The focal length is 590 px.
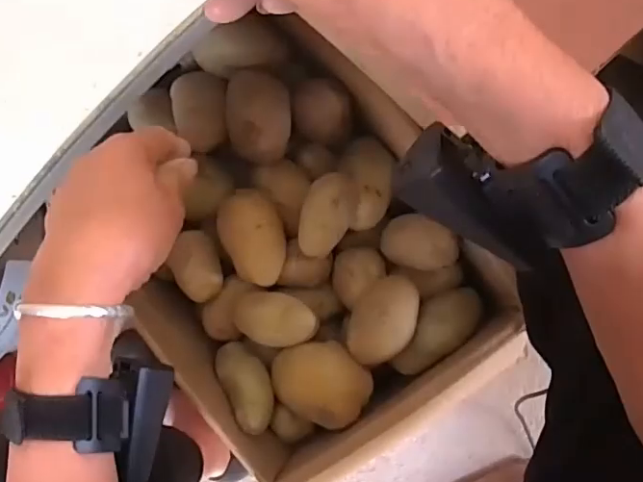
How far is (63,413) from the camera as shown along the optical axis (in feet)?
0.782

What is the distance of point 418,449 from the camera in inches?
27.33

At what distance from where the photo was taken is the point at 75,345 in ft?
0.795

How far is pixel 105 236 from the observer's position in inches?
10.54

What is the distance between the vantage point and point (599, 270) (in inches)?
7.67

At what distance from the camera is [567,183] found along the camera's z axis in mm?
178
